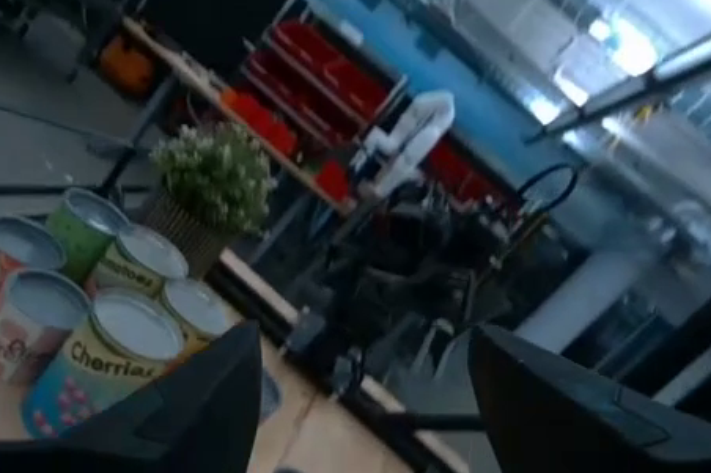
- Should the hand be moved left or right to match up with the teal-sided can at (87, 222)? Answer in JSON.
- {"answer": "left"}
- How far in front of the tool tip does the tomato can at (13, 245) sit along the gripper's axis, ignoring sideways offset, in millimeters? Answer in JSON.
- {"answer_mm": 282}
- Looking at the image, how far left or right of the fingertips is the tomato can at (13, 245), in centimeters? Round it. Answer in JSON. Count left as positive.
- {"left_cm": 26}
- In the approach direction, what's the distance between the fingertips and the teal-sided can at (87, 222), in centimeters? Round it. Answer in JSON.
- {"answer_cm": 33}
